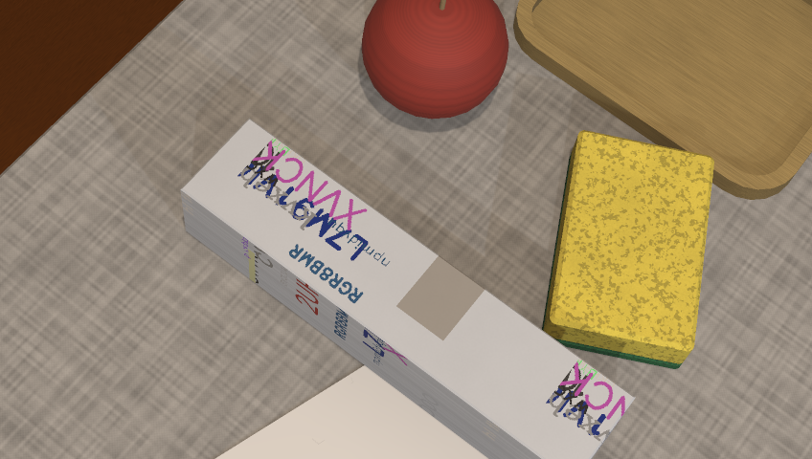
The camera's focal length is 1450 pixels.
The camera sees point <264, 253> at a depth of 61.0 centimeters.
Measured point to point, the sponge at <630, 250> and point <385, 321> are 12.0 centimeters apart.
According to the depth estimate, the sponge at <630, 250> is 64.2 centimeters from the camera.
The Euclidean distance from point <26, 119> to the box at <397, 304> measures 89.4 centimeters.
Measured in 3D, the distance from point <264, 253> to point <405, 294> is 6.2 centimeters.
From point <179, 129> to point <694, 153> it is 24.0 centimeters.
